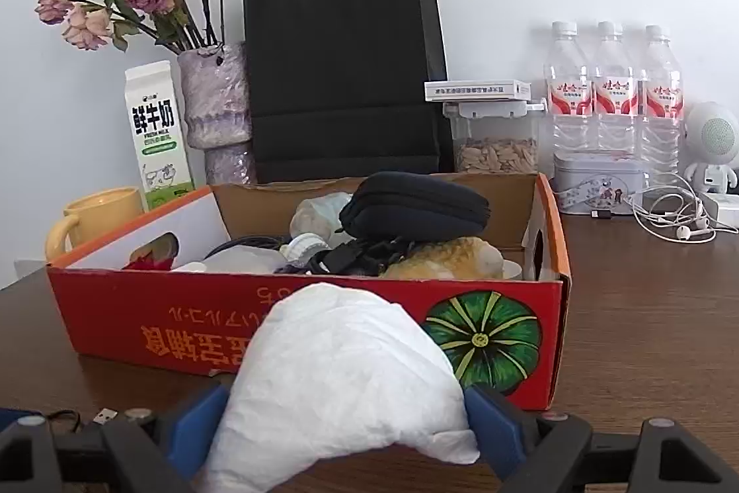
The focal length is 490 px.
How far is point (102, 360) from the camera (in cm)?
31.2
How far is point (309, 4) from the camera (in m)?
0.554
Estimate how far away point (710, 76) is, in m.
0.483
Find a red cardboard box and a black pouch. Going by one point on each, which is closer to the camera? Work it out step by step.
Red cardboard box: pixel (498, 332), depth ≈ 20.9 cm
Black pouch: pixel (406, 206), depth ≈ 24.5 cm
Depths: 20.9 < 24.5
Answer: red cardboard box
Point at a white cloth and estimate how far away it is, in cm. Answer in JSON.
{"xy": [340, 374], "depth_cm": 12.0}
